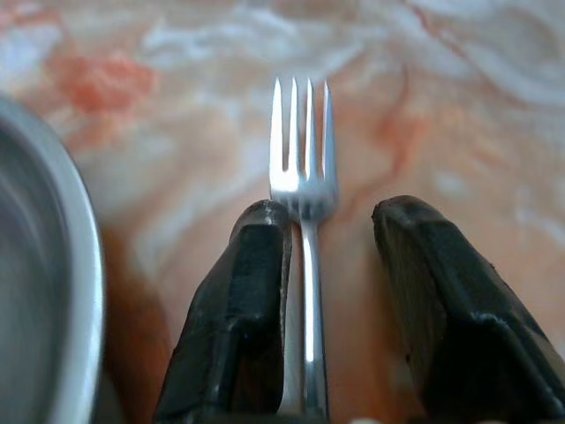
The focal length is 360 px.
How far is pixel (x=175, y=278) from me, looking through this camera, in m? 0.107 metres
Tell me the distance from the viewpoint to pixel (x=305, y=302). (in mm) 101 millimetres
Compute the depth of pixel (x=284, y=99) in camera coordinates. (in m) 0.158 metres
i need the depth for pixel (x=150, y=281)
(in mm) 106 millimetres
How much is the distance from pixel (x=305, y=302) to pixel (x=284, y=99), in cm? 9.5 centimetres
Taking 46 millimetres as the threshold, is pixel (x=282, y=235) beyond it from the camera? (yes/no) yes
